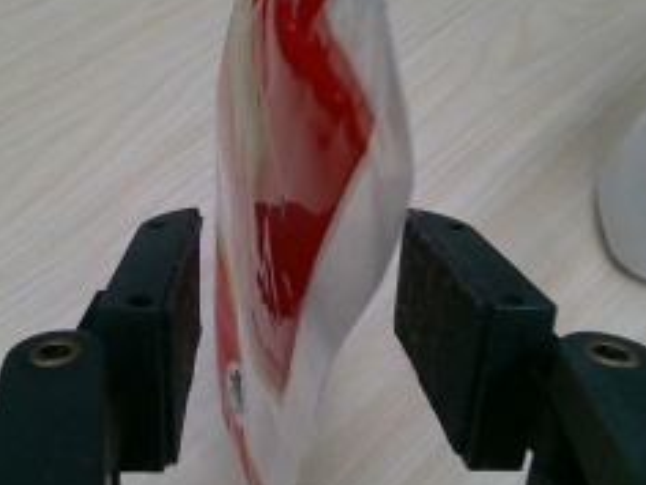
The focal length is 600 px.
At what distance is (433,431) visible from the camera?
23.2 cm

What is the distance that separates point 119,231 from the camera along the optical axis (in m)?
0.272

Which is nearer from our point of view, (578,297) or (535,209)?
(578,297)

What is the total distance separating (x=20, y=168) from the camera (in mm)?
289

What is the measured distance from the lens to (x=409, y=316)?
109 millimetres

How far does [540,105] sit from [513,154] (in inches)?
1.63

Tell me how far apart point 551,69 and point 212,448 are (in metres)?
0.280

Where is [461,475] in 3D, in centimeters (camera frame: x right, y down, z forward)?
(5.1, 8.7, 22.4)

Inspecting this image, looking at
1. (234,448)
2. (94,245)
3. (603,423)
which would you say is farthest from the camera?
(94,245)

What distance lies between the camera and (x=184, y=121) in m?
0.314

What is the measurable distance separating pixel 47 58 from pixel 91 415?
1.088 ft

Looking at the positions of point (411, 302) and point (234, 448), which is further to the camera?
point (234, 448)

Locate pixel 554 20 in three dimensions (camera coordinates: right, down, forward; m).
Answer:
(0.139, -0.135, 0.381)

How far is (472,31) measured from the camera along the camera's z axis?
1.214ft

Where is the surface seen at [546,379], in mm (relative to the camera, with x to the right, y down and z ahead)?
(29, 18, 81)

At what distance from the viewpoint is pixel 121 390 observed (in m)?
0.078

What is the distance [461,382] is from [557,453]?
15 mm

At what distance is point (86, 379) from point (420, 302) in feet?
0.188

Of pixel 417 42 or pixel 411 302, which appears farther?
pixel 417 42

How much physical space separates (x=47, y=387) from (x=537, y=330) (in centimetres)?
6.2

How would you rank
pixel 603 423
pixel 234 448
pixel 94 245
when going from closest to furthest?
pixel 603 423 → pixel 234 448 → pixel 94 245

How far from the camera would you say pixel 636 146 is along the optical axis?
0.264 metres

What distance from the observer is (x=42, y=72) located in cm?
32.8
